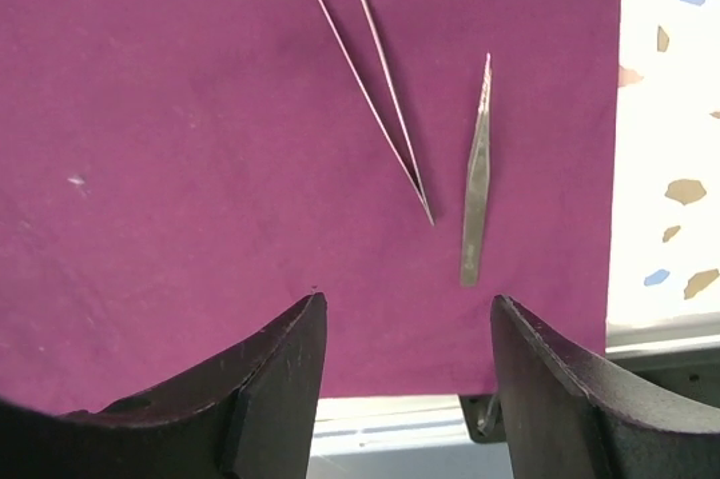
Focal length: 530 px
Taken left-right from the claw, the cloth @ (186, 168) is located 11.1cm to the left.
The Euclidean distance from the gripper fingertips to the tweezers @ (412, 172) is 11.8cm.
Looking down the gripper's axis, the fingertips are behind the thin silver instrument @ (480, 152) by 11.0cm.
